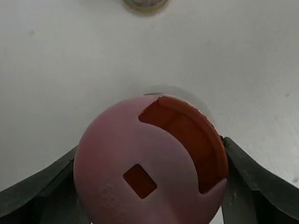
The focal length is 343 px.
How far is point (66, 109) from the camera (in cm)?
25.5
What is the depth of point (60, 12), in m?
0.26
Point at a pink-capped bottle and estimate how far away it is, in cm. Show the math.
Position in the image: (150, 173)
Edges: (83, 206), (219, 138)
Size in pixels = √((219 − 83)² + (206 − 138)²) = 152 px
True size ≈ 4.7 cm
Distance = focal length × true size ÷ size in pixels = 343 × 4.7 ÷ 152 = 10.6 cm
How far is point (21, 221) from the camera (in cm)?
7.1
